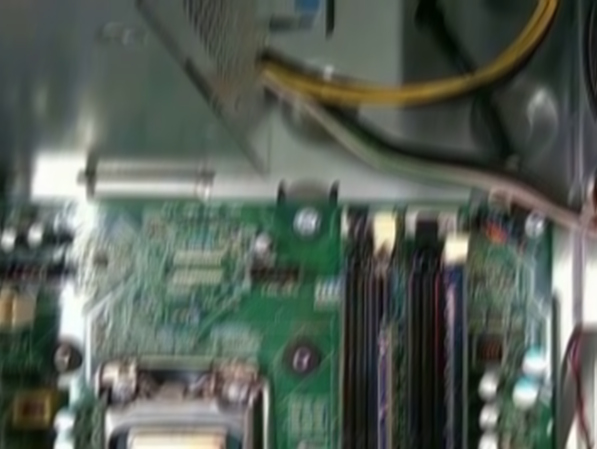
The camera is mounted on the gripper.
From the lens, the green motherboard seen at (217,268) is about 22 centimetres away.
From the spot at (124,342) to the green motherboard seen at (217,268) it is 4 centimetres.
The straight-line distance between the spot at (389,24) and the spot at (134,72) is 14 centimetres.
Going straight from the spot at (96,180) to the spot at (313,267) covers 8 centimetres.
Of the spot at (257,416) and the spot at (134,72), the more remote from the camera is the spot at (257,416).
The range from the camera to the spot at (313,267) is 21 centimetres.
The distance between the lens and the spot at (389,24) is 23 centimetres.
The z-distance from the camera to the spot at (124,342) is 21 centimetres.
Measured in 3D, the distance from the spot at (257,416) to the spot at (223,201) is 7 centimetres.
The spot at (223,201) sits 22 centimetres from the camera.
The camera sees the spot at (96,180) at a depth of 22 centimetres.
